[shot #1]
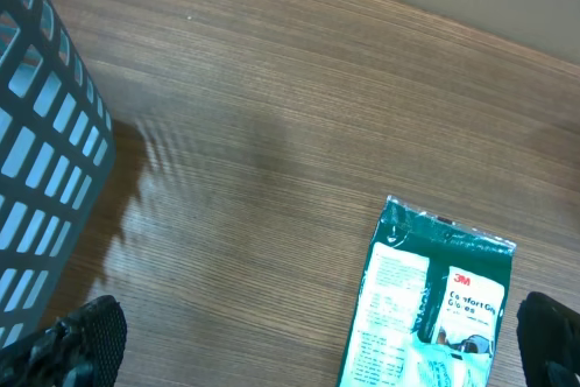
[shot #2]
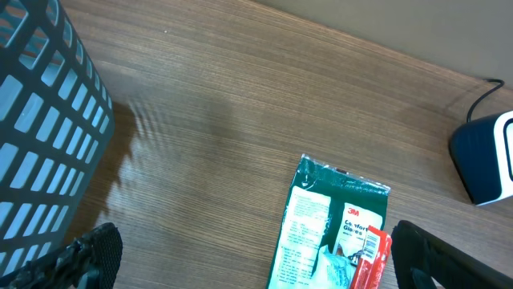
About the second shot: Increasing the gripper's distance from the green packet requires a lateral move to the left.
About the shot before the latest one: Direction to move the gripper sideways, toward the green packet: right.
